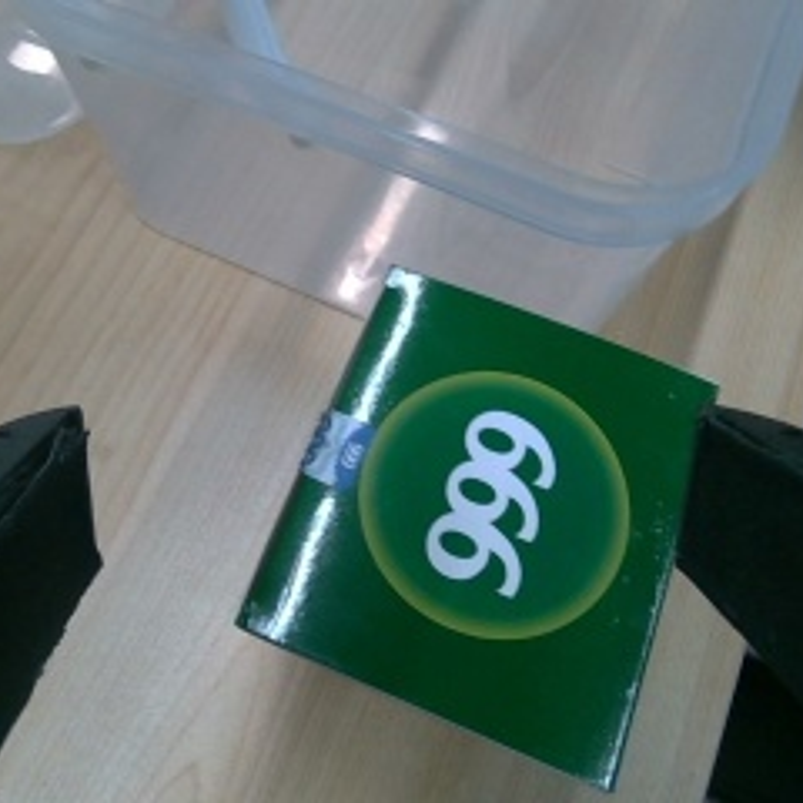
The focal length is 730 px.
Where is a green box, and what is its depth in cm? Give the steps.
Position in the image: (460, 577)
Edges: (422, 707), (581, 331)
Size in the image = √((581 − 422)² + (707 − 331)²) = 408 px
True size ≈ 8.3 cm
Distance = focal length × true size ÷ size in the image = 730 × 8.3 ÷ 408 = 14.9 cm
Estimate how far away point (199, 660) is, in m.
0.210
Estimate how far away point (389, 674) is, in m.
0.134
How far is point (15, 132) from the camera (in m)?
0.253
